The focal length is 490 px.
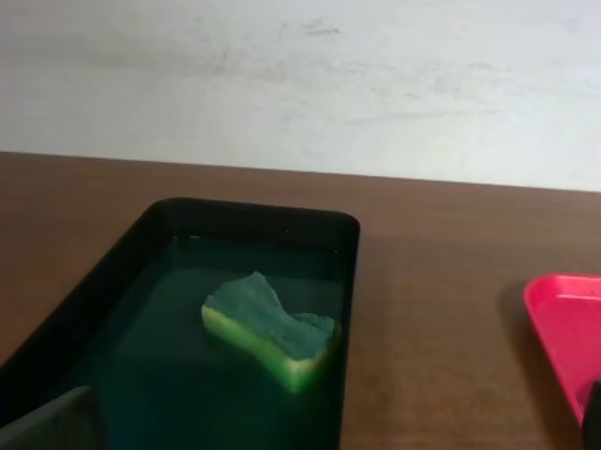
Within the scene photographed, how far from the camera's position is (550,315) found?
379 millimetres

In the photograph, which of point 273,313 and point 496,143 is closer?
point 273,313

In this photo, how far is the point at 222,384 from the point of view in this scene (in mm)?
317

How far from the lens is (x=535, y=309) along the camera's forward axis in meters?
0.38

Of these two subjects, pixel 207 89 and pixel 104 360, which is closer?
pixel 104 360

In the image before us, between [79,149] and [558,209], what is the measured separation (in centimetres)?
59.4

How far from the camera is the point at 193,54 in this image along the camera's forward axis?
0.57m

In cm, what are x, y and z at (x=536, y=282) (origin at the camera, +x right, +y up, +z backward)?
(20.1, -4.8, -39.5)

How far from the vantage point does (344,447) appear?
0.28 m

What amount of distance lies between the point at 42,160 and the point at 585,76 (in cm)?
65.3

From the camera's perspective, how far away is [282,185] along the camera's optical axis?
0.58 m

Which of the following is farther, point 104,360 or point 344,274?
point 344,274

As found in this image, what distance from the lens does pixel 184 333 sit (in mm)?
358

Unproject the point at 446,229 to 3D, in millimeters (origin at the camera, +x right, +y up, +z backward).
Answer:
(154, -5, -502)

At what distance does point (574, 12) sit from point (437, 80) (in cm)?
15.9

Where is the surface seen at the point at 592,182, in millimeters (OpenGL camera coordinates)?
(374, 54, -591)

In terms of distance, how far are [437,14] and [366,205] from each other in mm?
221

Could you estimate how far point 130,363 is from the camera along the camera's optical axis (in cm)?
33.3

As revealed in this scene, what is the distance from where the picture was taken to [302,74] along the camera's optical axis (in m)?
0.57

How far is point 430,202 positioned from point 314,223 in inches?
7.06

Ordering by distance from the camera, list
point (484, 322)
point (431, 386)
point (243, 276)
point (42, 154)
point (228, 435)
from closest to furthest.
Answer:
point (228, 435) < point (431, 386) < point (484, 322) < point (243, 276) < point (42, 154)

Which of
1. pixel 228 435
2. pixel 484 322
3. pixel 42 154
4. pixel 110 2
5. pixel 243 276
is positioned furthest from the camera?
pixel 42 154

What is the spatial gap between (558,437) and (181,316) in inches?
10.60
